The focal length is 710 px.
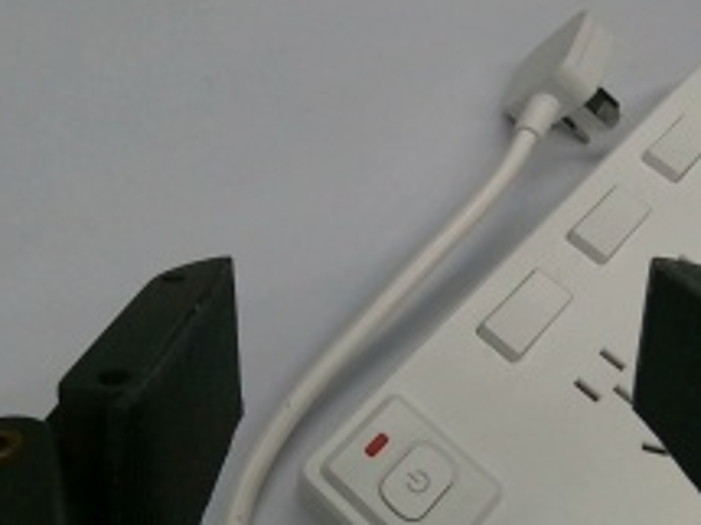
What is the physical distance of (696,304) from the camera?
91 millimetres

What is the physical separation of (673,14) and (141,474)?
0.992 ft

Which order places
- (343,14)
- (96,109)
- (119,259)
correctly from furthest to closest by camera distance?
(343,14)
(96,109)
(119,259)

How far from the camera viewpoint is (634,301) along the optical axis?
200 mm

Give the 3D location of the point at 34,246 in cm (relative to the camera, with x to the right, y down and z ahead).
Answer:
(-9.9, -0.5, 23.0)

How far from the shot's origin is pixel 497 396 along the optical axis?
0.18 metres

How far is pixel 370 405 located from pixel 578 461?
0.183 ft

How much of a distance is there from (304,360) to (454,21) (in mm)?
157

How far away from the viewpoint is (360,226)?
239 millimetres

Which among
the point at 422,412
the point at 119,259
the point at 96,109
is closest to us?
the point at 422,412

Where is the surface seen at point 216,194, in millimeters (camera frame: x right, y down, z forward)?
(-44, -23, 243)

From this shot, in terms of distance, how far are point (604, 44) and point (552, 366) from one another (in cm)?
12.1

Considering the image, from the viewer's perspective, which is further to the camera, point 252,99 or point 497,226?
point 252,99

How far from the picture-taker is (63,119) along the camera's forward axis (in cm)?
25.5

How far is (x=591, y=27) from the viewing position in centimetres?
24.1

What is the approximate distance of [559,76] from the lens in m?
0.23

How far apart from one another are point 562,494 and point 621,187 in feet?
0.33

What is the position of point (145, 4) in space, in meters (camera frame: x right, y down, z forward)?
(-0.079, -0.099, 0.285)

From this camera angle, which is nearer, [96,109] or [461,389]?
[461,389]

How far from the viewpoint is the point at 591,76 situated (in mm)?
235

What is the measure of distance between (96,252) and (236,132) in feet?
0.21

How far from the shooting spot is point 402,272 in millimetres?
212

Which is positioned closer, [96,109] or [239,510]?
[239,510]
